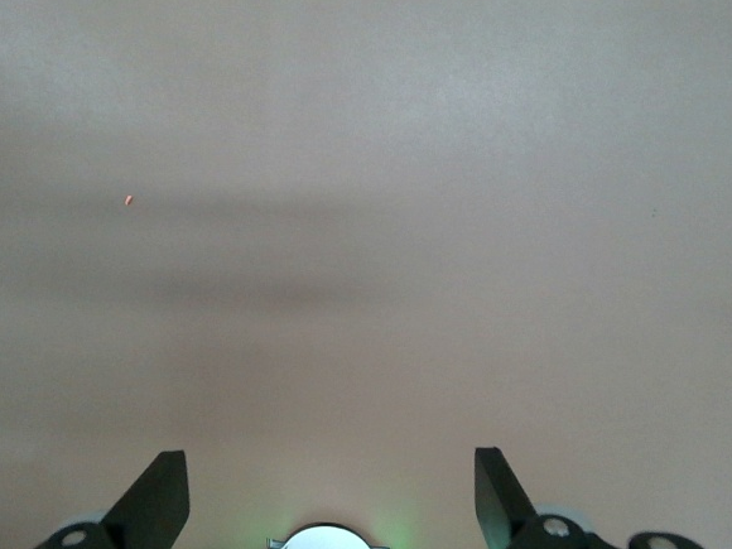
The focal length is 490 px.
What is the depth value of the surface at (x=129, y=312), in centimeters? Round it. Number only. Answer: 65
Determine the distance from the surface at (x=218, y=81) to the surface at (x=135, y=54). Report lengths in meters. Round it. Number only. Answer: 0.10
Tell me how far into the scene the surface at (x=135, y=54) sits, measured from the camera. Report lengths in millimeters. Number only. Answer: 564
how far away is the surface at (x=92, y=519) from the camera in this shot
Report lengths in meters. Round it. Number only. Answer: 0.74
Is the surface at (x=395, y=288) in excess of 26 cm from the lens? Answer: yes
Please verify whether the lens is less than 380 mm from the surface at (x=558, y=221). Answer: no
